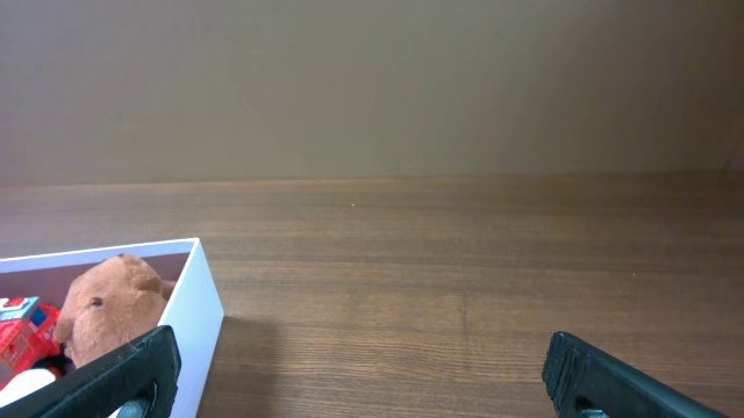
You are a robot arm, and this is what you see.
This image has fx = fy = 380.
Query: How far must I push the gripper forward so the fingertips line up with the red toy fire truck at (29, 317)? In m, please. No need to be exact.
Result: Around 0.15m to go.
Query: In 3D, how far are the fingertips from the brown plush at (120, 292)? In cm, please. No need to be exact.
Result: Close to 23cm.
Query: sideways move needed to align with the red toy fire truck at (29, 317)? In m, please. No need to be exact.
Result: Close to 0.26m to the left.
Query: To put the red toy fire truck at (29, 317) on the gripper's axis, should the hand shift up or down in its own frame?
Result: It's down.
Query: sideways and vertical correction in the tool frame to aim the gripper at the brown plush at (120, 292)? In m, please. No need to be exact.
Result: Move 0.17m to the left and 0.09m down.
